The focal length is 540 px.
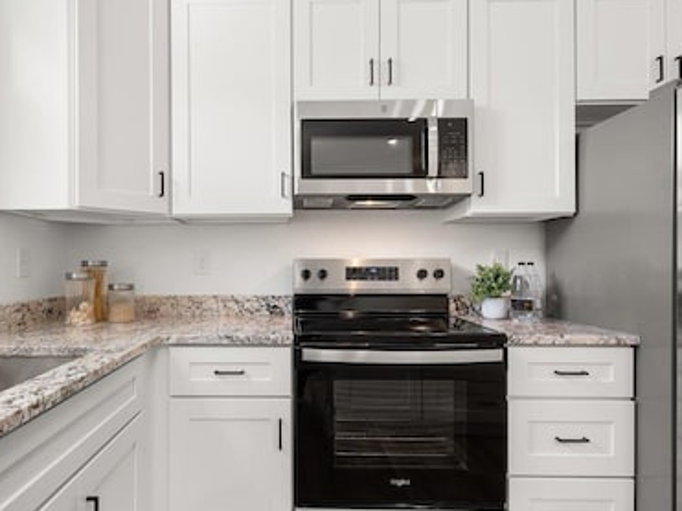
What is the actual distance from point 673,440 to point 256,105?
1.91 meters

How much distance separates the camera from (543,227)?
9.11 ft

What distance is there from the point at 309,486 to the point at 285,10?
1.89m

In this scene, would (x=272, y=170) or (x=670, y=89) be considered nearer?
(x=670, y=89)

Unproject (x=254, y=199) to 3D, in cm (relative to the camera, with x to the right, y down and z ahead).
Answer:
(-38, -24, 228)

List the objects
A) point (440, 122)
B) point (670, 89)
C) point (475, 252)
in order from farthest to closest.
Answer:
point (475, 252) > point (440, 122) > point (670, 89)

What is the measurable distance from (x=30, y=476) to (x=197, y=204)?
55.3 inches

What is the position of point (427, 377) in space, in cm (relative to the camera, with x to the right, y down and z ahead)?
(30, 44, 200)

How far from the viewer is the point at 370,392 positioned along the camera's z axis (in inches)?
78.1

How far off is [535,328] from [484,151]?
2.47ft

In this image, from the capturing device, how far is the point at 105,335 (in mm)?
1921

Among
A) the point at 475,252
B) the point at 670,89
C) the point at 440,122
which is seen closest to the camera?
the point at 670,89

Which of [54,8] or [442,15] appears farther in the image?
[442,15]

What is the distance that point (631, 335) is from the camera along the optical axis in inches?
82.3

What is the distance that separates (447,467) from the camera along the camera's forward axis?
79.1 inches

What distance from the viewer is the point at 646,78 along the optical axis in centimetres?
243

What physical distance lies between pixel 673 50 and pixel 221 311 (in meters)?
2.26

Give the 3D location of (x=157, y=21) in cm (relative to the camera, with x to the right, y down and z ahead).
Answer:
(-77, -97, 219)

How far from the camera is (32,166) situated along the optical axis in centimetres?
192

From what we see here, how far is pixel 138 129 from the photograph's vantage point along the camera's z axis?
2131 mm

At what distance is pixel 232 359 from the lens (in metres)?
1.99

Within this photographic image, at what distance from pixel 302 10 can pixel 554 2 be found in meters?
1.05

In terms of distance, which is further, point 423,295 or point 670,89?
point 423,295
